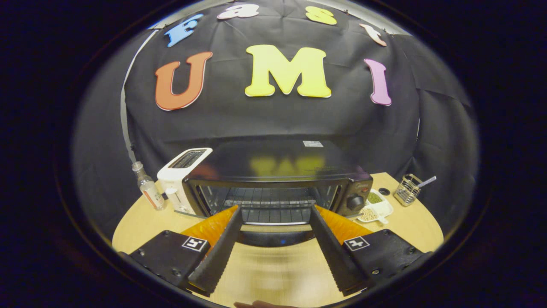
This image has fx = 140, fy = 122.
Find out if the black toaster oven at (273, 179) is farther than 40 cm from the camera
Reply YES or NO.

NO

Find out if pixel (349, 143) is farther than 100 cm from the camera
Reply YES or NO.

NO

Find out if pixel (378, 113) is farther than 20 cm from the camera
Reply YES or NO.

YES

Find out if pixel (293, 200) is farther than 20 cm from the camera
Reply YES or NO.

YES

